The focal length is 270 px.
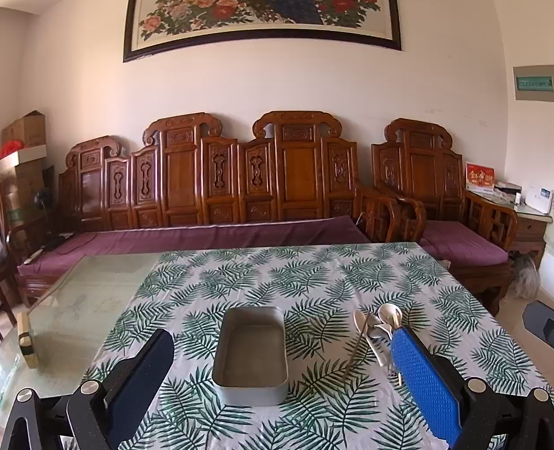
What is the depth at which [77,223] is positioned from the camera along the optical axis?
1550 mm

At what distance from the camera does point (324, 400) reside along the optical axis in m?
0.366

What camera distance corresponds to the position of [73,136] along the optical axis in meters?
1.494

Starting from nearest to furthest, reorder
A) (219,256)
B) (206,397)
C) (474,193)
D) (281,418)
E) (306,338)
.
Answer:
1. (281,418)
2. (206,397)
3. (306,338)
4. (219,256)
5. (474,193)

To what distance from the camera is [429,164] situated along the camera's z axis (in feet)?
5.015

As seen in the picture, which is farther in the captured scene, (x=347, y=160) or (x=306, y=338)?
(x=347, y=160)

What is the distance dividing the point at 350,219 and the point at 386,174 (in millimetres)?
388

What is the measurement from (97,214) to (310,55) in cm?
172.4

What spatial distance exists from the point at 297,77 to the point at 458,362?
5.237ft

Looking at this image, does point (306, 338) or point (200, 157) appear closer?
point (306, 338)

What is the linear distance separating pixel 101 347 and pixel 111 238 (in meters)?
1.125

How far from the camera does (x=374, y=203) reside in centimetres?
123.6

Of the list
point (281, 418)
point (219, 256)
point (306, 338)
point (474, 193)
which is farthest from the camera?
point (474, 193)

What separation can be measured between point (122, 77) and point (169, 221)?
1.077 m

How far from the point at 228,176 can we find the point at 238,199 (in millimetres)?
150

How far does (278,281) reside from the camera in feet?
2.401

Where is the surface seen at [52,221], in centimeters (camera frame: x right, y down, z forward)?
(-158.0, -8.1, 141.1)

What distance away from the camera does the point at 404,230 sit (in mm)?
1163

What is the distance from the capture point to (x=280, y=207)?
156.3 centimetres

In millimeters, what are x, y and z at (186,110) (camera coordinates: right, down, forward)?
(-559, -725, 1505)

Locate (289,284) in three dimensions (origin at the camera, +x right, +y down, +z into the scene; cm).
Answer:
(3.4, 16.1, 71.4)

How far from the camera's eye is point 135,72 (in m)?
1.401

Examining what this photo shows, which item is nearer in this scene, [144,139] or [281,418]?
[281,418]
